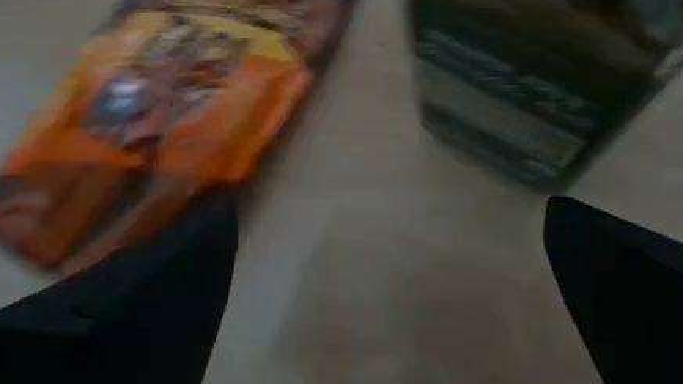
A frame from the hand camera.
Is the green-lidded jar closer to the image's left edge than to its right edge? Answer: no
If a person looks straight into the lens, is the green-lidded jar on their right side relative to the orange taco-mix packet at x=183, y=88? Answer: no
Does `assert z(the orange taco-mix packet at x=183, y=88) >= z(the green-lidded jar)` pass, with z the distance along the camera's optical axis? Answer: yes
If a photographer sorted just the green-lidded jar and the orange taco-mix packet at x=183, y=88 into near and far layers, would the orange taco-mix packet at x=183, y=88 go in the background or the foreground? Answer: the background
